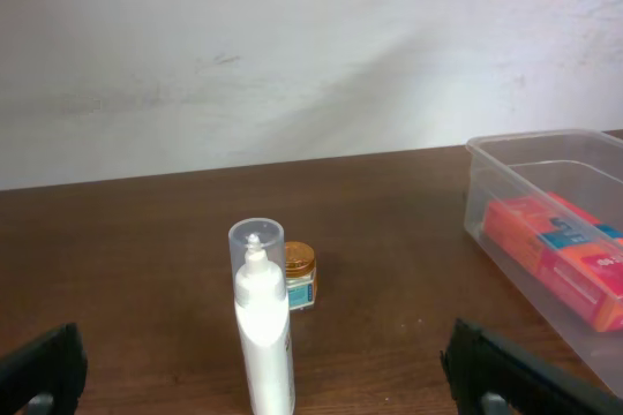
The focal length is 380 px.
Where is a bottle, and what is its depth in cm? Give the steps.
Pixel: (256, 234)
Edge pixels: (236, 319), (289, 315)
Size in the image = √((289 - 236)² + (319 - 315)²) = 53 px
True size ≈ 2.8 cm
Distance from the camera = focal length × true size / size in the image = 380 × 2.8 / 53 = 20.1 cm
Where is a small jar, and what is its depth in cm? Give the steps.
Pixel: (299, 253)
Edge pixels: (299, 243), (303, 308)
Size in the image = √((303 - 299)² + (308 - 243)²) = 65 px
True size ≈ 5.9 cm
Distance from the camera = focal length × true size / size in the image = 380 × 5.9 / 65 = 34.5 cm
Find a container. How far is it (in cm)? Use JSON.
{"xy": [563, 172], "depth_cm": 39.9}
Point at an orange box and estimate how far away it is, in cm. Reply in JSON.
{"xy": [586, 276], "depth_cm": 25.4}
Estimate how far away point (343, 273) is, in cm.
37.5
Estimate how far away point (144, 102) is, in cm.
57.7
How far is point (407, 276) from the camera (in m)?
0.36
